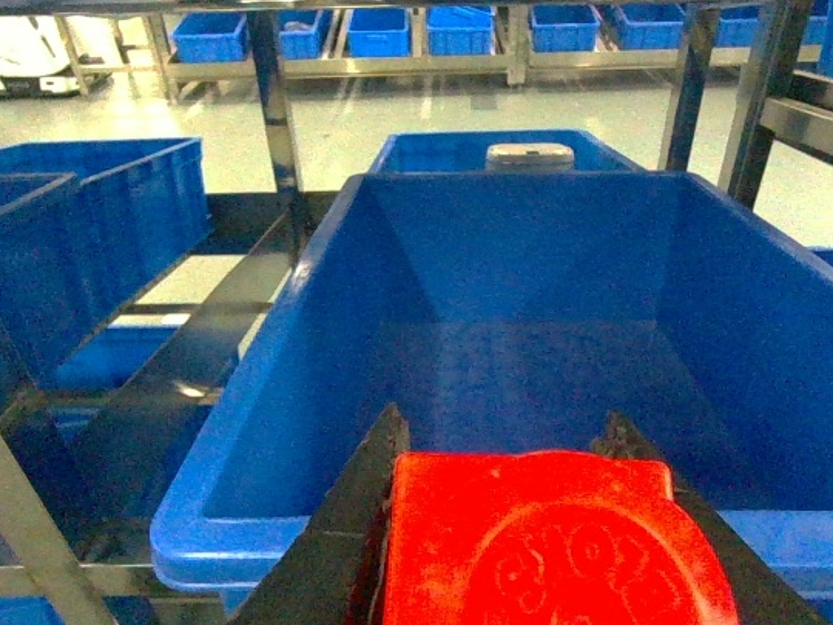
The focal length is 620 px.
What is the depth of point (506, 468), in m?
0.071
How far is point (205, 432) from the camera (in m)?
0.260
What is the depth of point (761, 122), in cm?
91.9
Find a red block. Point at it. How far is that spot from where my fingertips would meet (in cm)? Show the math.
Where the fingertips would meet: at (501, 426), depth ≈ 10.1 cm
Red block: at (549, 551), depth ≈ 6.1 cm
Ahead = object depth − fingertip depth = 6.1 − 10.1 = -4.0 cm
Right of the fingertips ≈ 0.1 cm
Down from the fingertips ≈ 0.3 cm
Straight-line distance = √(ahead² + right² + down²) = √((-4.0)² + 0.1² + 0.3²) = 4.0 cm
